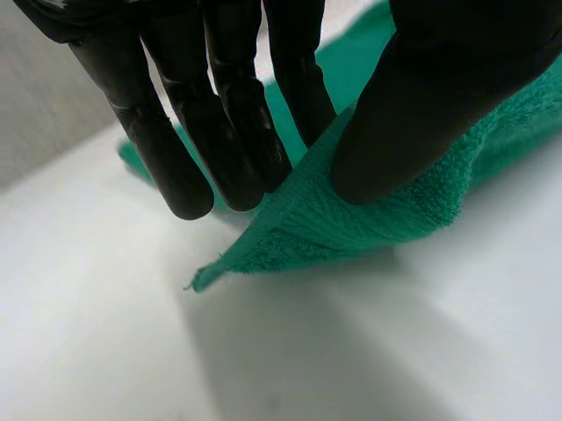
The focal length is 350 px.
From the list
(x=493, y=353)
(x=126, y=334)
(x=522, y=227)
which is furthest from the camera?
(x=126, y=334)

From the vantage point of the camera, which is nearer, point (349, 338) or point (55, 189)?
point (349, 338)

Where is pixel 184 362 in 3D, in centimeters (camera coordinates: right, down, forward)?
(-4.5, 7.0, 16.1)

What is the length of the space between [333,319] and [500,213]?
92 millimetres

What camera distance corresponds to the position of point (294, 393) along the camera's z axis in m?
0.131

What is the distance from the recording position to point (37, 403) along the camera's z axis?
17.9 cm

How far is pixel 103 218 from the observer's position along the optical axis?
31.6cm

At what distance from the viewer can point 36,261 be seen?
0.304m

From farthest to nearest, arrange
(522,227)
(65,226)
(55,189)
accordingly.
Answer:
(55,189) > (65,226) > (522,227)

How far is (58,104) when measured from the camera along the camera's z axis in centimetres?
54.6

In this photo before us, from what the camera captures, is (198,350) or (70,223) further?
(70,223)

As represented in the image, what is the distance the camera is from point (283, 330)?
153mm

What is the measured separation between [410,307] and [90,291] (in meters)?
0.208

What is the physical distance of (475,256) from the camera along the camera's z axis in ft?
0.482

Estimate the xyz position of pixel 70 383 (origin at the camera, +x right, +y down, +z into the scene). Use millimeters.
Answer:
(-112, 90, 180)

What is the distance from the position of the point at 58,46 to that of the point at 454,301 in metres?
0.629

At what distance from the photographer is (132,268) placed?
23.6 cm

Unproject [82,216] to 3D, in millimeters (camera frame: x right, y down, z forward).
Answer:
(-198, 3, 340)

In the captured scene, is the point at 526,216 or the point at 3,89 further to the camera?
the point at 3,89

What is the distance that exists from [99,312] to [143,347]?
0.056 m

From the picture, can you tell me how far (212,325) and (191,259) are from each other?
0.058 metres

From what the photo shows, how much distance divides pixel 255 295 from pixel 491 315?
0.337 ft

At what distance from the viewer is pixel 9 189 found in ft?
1.796
